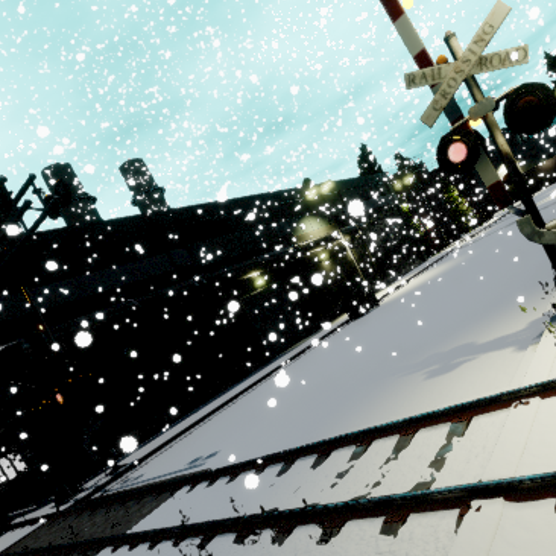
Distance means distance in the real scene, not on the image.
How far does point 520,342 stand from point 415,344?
5116 millimetres

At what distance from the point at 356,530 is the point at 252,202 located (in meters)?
32.2

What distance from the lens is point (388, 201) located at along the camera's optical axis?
176ft

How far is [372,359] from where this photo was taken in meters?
15.2

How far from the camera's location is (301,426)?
37.7ft

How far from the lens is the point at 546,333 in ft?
25.8

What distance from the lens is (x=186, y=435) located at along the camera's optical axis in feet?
64.0

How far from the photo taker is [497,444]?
500cm

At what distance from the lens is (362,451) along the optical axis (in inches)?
280

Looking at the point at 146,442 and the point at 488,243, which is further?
the point at 488,243

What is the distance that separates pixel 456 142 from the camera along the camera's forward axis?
327 inches

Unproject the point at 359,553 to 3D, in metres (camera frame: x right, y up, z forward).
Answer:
(0.81, -2.75, 4.48)

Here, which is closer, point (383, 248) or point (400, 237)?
point (383, 248)

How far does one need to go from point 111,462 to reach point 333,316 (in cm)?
2630

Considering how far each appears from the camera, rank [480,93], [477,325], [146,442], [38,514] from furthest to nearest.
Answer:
[146,442]
[38,514]
[477,325]
[480,93]

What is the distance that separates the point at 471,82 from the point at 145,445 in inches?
750

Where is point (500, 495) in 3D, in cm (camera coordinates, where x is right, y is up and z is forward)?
(199, -195, 401)

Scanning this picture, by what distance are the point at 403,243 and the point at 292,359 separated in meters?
29.8

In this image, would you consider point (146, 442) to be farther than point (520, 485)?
Yes

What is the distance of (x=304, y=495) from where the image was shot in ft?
21.9

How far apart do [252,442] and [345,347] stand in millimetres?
9707

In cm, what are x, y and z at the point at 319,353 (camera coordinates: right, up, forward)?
(216, -389, 2397)

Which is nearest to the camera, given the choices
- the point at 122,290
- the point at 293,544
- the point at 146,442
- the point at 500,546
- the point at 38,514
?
the point at 500,546
